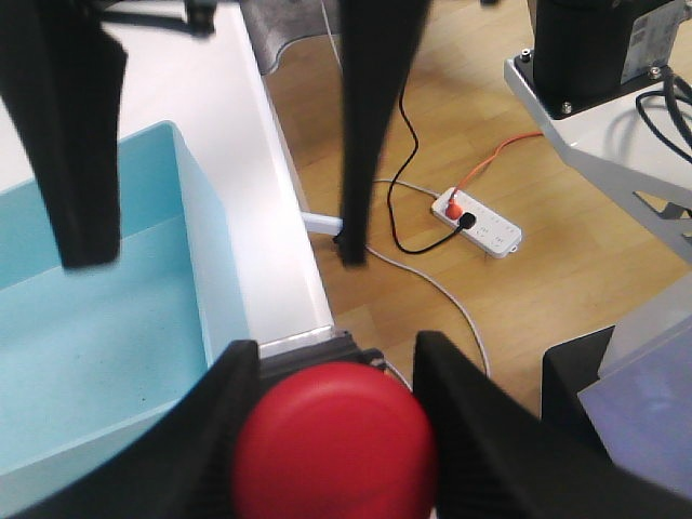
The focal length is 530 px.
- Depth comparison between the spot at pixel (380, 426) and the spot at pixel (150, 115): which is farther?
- the spot at pixel (150, 115)
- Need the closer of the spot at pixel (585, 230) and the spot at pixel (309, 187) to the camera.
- the spot at pixel (585, 230)
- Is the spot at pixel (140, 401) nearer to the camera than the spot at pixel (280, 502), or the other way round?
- the spot at pixel (280, 502)
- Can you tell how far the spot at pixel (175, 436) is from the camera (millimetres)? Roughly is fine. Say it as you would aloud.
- seventy-eight millimetres
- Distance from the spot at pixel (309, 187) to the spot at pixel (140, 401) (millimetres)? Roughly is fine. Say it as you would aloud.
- one thousand eighty-eight millimetres
